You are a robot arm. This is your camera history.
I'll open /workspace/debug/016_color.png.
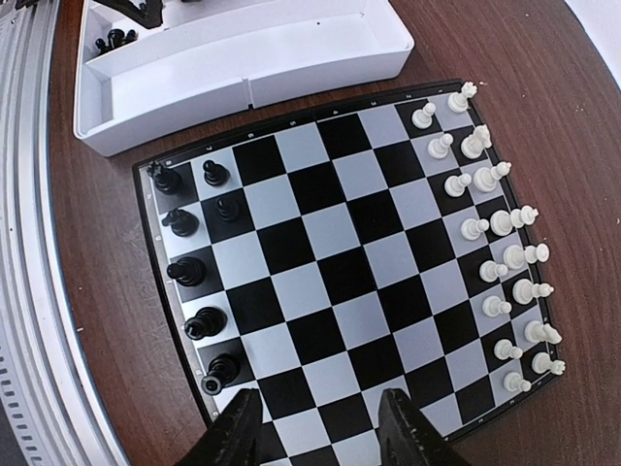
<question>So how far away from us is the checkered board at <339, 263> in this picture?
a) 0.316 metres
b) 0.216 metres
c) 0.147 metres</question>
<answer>b) 0.216 metres</answer>
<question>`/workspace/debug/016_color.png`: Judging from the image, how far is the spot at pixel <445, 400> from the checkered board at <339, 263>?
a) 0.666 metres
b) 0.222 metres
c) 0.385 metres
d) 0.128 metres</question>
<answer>d) 0.128 metres</answer>
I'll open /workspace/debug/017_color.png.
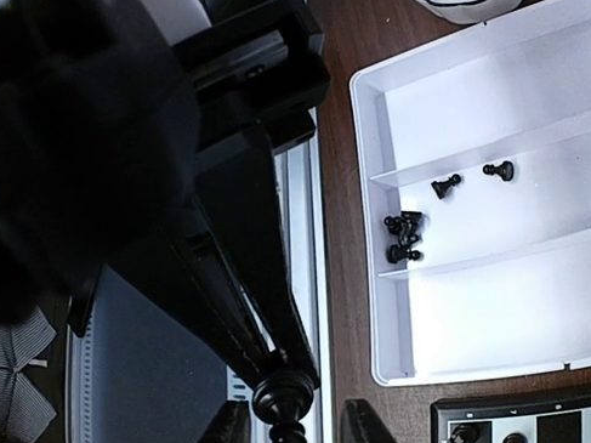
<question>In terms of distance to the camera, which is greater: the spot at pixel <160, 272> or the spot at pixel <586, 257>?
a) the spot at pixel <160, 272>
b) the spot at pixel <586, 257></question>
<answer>b) the spot at pixel <586, 257></answer>
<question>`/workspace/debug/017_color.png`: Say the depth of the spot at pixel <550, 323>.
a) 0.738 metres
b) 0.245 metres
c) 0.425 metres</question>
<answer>b) 0.245 metres</answer>
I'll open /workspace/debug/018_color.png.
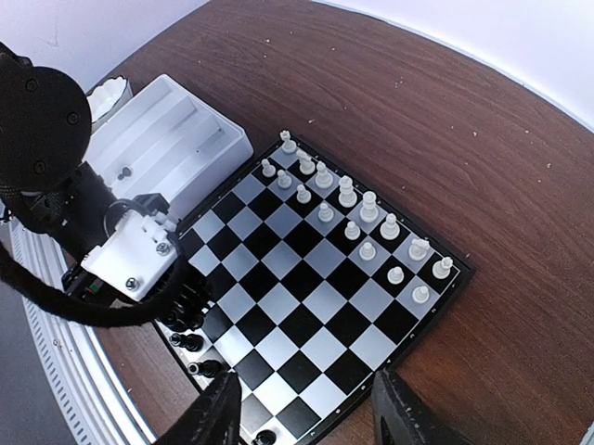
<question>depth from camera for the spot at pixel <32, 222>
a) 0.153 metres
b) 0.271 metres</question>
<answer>a) 0.153 metres</answer>
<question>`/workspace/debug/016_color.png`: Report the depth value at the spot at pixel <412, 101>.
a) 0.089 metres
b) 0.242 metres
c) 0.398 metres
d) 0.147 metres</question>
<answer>b) 0.242 metres</answer>
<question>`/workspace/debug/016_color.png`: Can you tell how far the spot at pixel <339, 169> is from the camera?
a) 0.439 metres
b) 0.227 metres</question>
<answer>b) 0.227 metres</answer>
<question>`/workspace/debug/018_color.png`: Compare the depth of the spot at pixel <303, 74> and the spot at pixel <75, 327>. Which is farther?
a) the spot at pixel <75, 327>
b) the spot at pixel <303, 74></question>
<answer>b) the spot at pixel <303, 74></answer>
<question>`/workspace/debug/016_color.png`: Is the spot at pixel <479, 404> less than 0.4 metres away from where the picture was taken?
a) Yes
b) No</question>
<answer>a) Yes</answer>
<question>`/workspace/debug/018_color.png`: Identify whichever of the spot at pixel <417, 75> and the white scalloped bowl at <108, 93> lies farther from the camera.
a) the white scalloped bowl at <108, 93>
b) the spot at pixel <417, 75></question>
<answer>a) the white scalloped bowl at <108, 93></answer>
